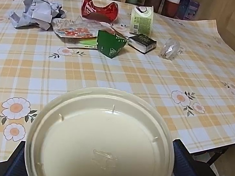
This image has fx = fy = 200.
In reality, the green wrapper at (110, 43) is 0.048 m wide.
